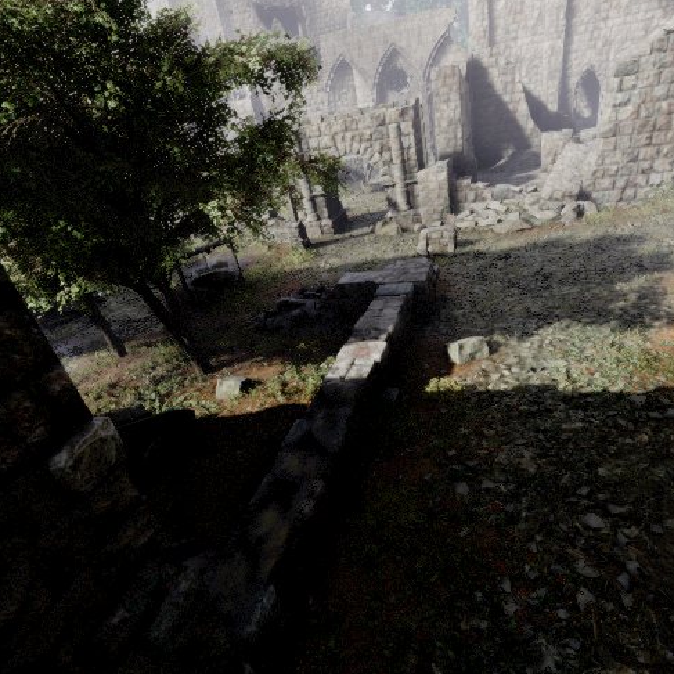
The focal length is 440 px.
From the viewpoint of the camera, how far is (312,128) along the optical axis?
20.1m

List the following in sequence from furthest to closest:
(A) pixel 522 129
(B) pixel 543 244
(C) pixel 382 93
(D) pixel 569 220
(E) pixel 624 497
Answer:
(C) pixel 382 93
(A) pixel 522 129
(D) pixel 569 220
(B) pixel 543 244
(E) pixel 624 497

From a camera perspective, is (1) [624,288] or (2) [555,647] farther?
(1) [624,288]

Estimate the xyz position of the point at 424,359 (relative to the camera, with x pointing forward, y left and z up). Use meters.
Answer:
(9.53, -1.92, -0.50)

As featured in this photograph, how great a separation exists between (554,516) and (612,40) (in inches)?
1449

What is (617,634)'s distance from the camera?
3.92 meters

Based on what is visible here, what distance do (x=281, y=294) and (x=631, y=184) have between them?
14.0 meters

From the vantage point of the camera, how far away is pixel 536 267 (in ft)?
42.9

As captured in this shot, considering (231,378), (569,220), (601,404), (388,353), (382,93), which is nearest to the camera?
(601,404)

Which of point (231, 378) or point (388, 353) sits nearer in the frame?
point (388, 353)

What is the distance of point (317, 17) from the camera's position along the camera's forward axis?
170 feet

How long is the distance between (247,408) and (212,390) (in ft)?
4.60

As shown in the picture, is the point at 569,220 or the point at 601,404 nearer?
the point at 601,404

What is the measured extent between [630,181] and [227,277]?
15.8 metres

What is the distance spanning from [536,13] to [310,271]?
91.1ft

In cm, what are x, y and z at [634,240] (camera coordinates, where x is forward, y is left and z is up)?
(1350, -939, 303)

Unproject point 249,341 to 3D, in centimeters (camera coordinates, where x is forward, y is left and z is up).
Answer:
(1205, 229, -15)

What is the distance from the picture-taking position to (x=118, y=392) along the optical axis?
36.4 feet

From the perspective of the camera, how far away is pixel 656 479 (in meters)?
5.42

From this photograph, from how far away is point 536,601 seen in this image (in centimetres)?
437

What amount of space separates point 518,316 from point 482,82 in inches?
824

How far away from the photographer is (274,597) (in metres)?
4.53

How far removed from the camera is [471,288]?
12.7 metres
